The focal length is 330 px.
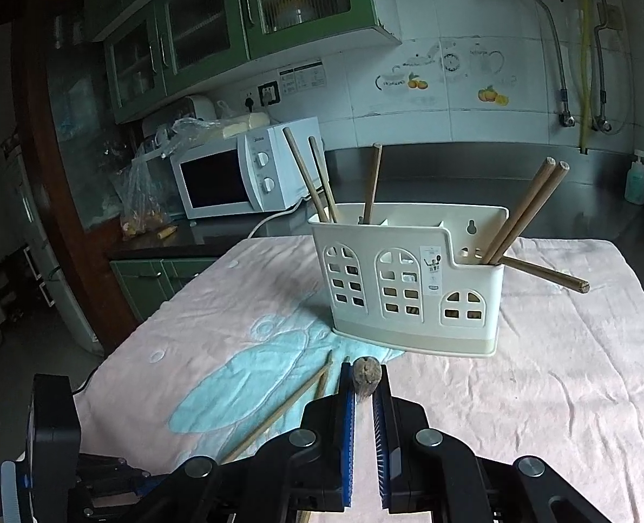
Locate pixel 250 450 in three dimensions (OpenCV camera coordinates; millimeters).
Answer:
(-71, 172, 267)

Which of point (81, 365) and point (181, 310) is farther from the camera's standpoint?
point (81, 365)

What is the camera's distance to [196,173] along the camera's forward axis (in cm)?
101.0

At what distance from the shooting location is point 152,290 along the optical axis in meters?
1.096

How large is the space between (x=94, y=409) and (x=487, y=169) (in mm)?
1151

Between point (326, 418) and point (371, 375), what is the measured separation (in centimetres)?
2.5

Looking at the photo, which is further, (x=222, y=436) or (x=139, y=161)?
(x=139, y=161)

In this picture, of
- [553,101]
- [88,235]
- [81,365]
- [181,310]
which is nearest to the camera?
[181,310]

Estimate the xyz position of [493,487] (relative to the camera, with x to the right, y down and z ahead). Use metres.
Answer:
(0.039, 0.053, 0.057)

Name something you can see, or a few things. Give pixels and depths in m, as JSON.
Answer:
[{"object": "cream utensil holder", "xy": [408, 284], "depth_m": 0.305}, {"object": "white microwave", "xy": [247, 173], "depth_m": 0.900}]

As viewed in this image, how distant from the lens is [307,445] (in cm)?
7.3

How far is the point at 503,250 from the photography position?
0.242 metres

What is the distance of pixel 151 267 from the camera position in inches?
40.84

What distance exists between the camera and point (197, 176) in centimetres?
101.5

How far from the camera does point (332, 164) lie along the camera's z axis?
1178 millimetres

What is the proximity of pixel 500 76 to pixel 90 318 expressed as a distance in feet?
5.973

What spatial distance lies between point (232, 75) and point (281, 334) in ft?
3.130

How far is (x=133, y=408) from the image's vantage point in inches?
13.20
